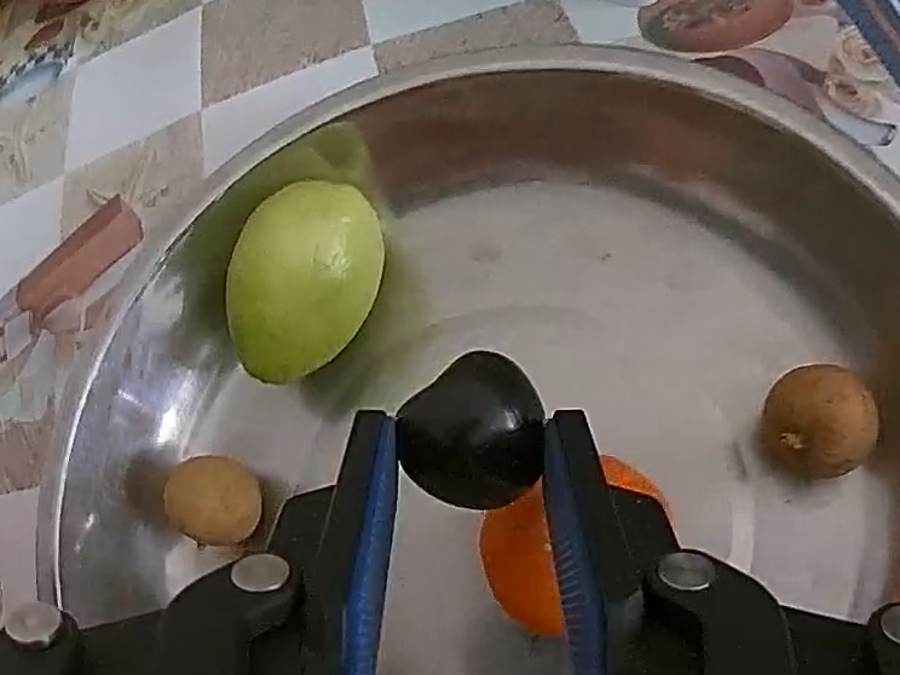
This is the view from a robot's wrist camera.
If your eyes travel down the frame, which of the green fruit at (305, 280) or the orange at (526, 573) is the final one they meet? the orange
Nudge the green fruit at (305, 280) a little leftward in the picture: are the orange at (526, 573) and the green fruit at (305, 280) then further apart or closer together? further apart
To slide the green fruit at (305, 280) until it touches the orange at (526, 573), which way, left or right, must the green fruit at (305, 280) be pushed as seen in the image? right
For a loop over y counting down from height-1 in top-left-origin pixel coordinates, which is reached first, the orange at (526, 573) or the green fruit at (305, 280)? the orange
